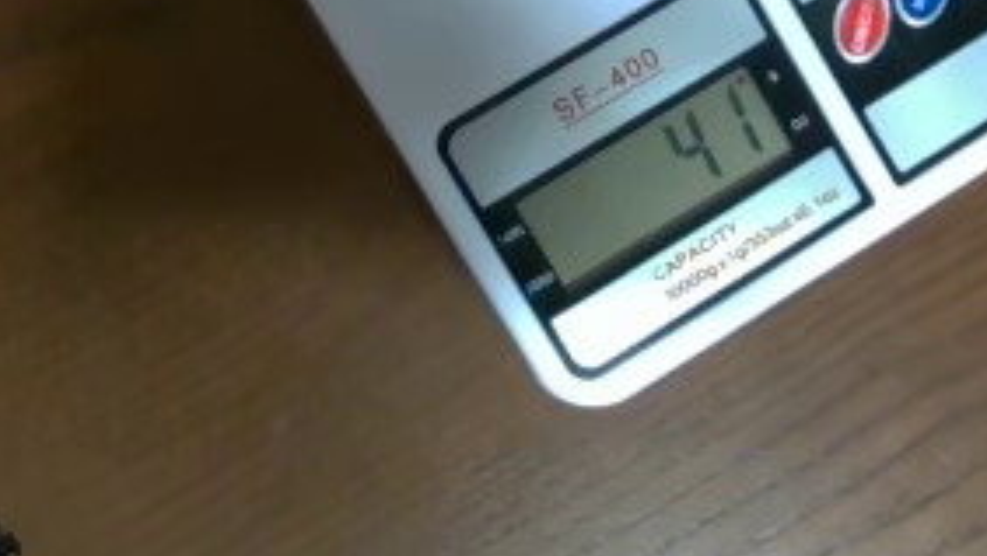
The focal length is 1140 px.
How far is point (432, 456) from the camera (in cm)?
22.6
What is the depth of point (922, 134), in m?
0.222
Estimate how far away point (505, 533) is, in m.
0.225
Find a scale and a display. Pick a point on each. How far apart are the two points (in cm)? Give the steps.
Scale: at (719, 1), depth: about 21.7 cm
Display: at (698, 148), depth: about 21.6 cm
Offset in the image plane: about 2.8 cm
Depth offset = 21.7 - 21.6 = 0.1 cm
Straight-line distance = sqrt(offset in the image plane^2 + depth offset^2) = sqrt(2.8^2 + 0.1^2) = 2.8 cm
